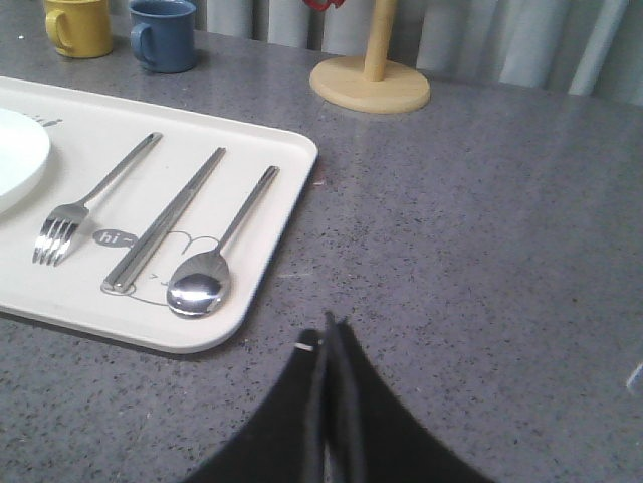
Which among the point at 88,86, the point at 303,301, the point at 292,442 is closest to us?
the point at 292,442

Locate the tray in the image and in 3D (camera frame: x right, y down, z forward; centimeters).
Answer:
(271, 152), at (-4.4, -7.3, 46.5)

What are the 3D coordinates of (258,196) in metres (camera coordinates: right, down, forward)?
(-0.049, -0.027, 0.407)

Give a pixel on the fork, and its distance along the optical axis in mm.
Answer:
(84, 201), 361 mm

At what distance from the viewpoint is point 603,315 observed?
1.112ft

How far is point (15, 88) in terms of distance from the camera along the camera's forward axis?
0.513m

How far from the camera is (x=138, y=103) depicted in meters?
0.496

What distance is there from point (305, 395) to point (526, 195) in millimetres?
417

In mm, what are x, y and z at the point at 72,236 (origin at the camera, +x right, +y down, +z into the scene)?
(-167, 5, 338)

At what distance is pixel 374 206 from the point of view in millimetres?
415

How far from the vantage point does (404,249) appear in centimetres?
37.5

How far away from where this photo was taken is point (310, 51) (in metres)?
0.695

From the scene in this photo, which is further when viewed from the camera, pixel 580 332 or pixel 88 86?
pixel 88 86

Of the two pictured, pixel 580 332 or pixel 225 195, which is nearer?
pixel 580 332

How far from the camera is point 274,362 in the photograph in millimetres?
284

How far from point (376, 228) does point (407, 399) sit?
0.151 meters

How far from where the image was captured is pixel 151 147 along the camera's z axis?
0.453m

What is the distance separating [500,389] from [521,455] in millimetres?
38

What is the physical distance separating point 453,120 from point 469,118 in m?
0.021
